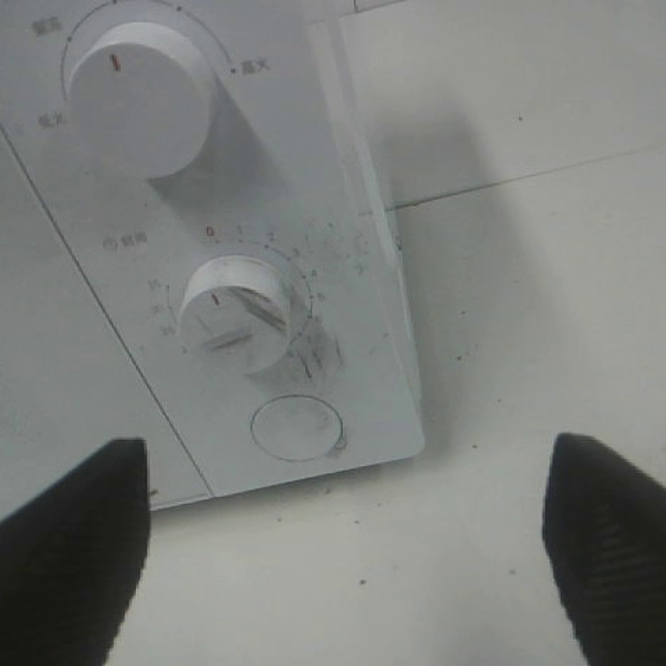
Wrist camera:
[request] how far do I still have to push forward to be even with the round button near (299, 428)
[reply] 13.6 centimetres from the fingertips.
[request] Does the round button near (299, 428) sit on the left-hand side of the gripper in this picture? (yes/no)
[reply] yes
